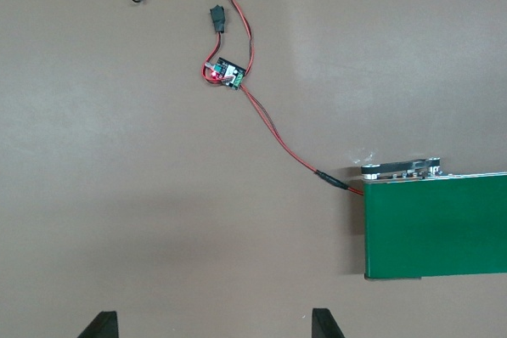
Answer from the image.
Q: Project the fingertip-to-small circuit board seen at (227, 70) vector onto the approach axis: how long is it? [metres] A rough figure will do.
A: 0.38 m.
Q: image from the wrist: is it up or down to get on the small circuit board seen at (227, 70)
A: Up.
